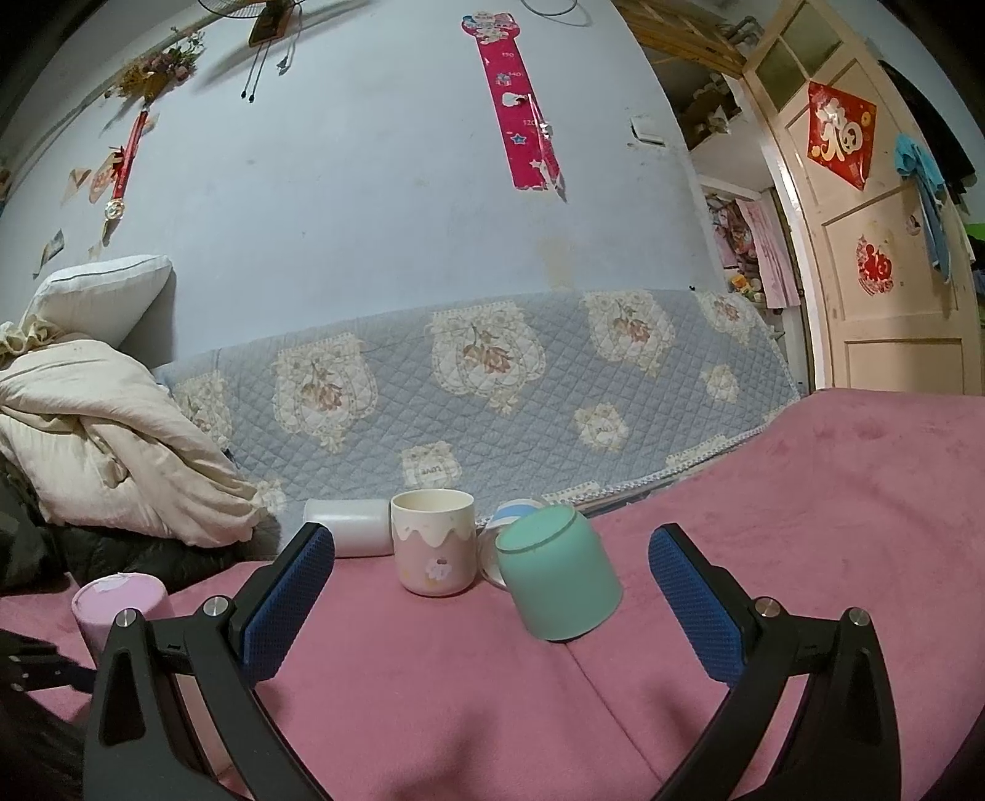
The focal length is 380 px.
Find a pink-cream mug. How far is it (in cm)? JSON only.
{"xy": [432, 524], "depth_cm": 32.6}
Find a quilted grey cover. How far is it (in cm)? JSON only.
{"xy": [559, 396], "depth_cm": 63.8}
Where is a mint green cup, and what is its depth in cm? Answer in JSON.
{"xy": [555, 569], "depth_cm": 26.1}
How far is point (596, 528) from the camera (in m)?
0.440
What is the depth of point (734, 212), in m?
2.261
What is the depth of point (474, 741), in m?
0.154
